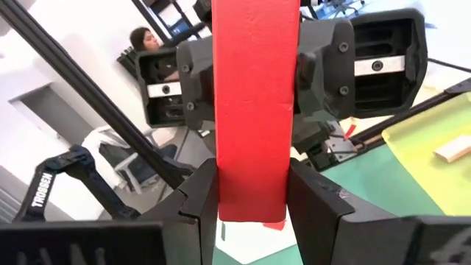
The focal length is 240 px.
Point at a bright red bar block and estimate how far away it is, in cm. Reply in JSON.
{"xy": [255, 24], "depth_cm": 8.3}
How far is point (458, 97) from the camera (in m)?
0.482
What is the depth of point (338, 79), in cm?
13.6
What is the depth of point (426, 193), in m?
0.434
